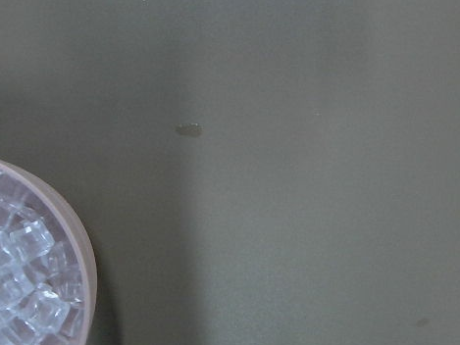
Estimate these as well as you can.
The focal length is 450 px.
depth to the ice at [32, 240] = 33.0cm
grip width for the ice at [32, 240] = 2.5cm
